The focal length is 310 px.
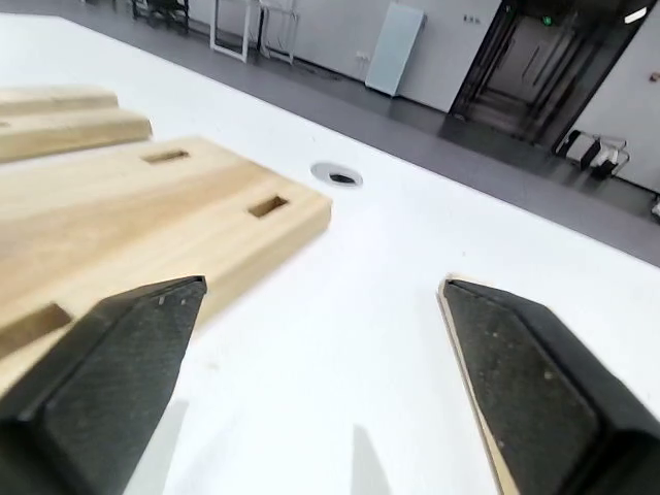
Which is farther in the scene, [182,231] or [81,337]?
[182,231]

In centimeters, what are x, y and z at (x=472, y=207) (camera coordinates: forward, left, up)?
(35.0, -16.2, 6.5)

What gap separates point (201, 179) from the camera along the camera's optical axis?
206mm

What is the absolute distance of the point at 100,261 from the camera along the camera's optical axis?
136mm

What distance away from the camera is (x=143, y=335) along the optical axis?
0.228ft

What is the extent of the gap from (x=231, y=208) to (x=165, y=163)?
2.60 inches

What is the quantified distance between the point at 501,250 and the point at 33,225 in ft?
1.084

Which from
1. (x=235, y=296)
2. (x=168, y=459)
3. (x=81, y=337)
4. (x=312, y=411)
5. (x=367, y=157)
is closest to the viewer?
(x=81, y=337)

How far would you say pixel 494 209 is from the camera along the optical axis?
1.186 feet

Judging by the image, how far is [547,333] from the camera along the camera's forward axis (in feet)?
0.200

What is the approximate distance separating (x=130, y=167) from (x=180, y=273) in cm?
10.4

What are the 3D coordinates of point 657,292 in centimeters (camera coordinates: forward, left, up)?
(30.7, -32.8, -2.6)

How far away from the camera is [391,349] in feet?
0.534

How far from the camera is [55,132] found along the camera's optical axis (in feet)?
0.733

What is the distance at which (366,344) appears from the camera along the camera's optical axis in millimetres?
161

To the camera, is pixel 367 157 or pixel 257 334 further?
pixel 367 157

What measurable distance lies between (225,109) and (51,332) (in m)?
0.354

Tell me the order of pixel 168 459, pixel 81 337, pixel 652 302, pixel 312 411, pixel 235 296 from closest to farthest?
pixel 81 337 < pixel 168 459 < pixel 312 411 < pixel 235 296 < pixel 652 302

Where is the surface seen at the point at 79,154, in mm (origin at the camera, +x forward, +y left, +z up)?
(235, 187, 84)

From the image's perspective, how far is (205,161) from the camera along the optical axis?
22.8 centimetres

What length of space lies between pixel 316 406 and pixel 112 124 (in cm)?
27.2

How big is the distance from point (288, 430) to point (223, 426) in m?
0.024

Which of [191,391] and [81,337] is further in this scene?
[191,391]
